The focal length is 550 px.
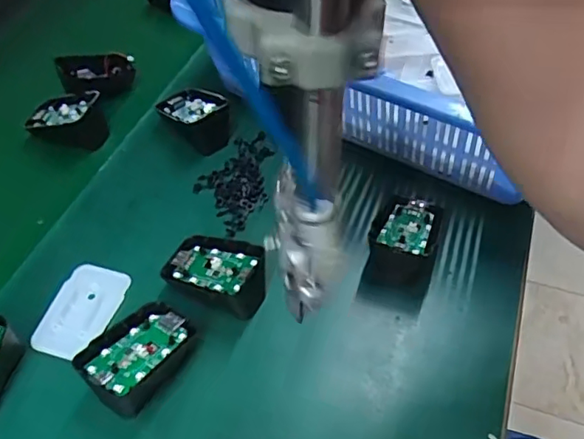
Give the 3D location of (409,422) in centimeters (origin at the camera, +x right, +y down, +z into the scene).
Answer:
(7.1, 12.2, 33.2)

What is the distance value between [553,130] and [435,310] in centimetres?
18.5

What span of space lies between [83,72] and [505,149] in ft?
1.454

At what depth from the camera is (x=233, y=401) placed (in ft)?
1.100

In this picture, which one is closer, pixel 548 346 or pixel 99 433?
pixel 99 433

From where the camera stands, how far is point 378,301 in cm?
38.3

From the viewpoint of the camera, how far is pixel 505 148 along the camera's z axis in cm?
24.0

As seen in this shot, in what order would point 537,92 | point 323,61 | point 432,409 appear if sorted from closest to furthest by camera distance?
point 323,61, point 537,92, point 432,409

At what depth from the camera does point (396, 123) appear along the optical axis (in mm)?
428

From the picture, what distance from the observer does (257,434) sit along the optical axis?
1.073 feet

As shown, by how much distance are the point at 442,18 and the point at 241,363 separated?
0.778 feet

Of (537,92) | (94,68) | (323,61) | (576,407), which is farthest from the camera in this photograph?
(576,407)

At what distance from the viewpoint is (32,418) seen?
0.342m

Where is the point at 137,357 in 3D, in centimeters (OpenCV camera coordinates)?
(-9.4, 8.3, 33.4)

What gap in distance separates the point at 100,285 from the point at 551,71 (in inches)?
12.57

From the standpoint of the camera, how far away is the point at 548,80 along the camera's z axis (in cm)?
20.7

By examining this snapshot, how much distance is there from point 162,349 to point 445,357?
0.181 m

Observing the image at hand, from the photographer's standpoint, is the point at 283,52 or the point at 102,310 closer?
the point at 283,52

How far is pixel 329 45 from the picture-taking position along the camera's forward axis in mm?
137

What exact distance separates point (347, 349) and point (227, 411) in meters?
0.085

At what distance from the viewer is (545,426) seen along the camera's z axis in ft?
3.437

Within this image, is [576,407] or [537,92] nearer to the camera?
[537,92]

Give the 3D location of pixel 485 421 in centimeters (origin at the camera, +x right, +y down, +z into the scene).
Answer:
(11.6, 12.1, 33.1)
